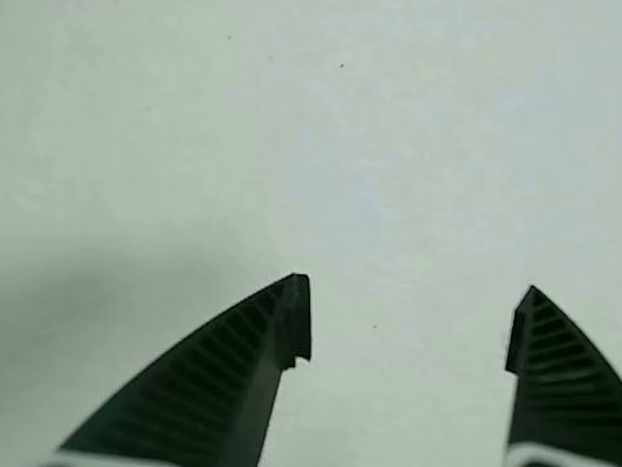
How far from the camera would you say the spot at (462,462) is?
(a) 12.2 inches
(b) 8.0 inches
b
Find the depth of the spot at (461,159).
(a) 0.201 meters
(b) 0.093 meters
a
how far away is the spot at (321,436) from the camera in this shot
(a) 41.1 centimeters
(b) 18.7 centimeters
b
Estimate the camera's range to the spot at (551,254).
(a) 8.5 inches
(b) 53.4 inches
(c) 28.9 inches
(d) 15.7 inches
a
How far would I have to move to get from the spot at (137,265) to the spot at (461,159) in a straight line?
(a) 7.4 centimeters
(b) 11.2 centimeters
b
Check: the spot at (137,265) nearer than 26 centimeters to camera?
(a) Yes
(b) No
a
